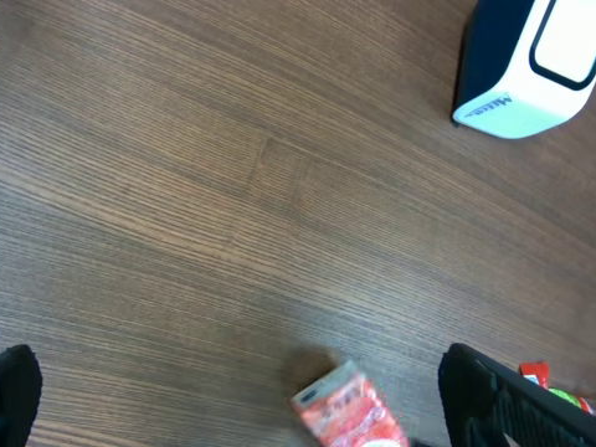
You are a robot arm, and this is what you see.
fingertips to the red packet located at (342, 409) under 3.8 in? Return a boolean. Answer: False
